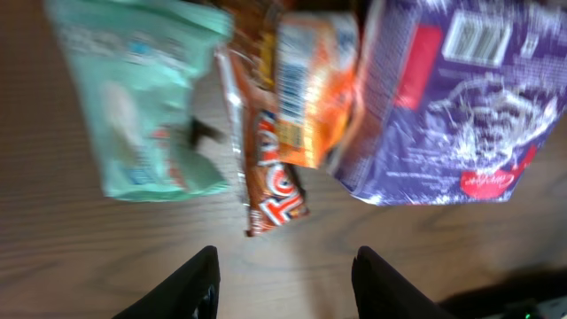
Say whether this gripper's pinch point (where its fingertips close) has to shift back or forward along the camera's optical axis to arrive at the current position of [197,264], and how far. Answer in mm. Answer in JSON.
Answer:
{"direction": "back", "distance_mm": 17}

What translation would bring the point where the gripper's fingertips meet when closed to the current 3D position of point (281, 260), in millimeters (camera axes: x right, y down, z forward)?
(-2, 61, 174)

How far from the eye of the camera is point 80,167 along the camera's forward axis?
0.596 feet

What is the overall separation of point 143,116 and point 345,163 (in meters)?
0.113

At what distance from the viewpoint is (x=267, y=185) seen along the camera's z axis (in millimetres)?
178

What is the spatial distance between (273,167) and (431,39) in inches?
4.02

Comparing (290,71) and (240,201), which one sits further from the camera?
(240,201)

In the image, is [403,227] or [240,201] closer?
[240,201]

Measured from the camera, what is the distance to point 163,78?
4.94 inches

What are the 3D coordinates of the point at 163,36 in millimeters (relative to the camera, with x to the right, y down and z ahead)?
(-51, -52, 120)

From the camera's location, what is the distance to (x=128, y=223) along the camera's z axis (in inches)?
8.36

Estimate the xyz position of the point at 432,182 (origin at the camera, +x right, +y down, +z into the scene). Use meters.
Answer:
(0.089, 0.013, 0.173)

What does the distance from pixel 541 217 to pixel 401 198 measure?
0.888 ft

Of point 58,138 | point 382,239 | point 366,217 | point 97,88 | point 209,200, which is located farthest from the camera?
point 382,239

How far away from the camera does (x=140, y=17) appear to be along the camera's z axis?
0.391ft

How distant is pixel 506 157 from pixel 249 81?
159mm

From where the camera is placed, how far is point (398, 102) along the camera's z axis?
14.2cm

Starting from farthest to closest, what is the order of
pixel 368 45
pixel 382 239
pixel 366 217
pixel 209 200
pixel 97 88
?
pixel 382 239 > pixel 366 217 > pixel 209 200 > pixel 368 45 > pixel 97 88

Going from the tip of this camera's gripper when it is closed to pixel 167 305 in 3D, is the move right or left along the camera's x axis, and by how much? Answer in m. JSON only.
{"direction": "left", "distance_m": 0.023}

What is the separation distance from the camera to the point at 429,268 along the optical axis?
0.330m

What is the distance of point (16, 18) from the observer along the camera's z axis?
0.449 feet

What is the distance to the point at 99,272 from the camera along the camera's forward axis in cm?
23.0

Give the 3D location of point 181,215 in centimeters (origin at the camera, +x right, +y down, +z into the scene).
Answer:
(-7.9, 4.2, 21.8)

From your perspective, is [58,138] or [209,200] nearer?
[58,138]

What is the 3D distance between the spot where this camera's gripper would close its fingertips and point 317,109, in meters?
0.075

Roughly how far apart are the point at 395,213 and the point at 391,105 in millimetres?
155

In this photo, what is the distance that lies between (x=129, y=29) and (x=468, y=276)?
43.2cm
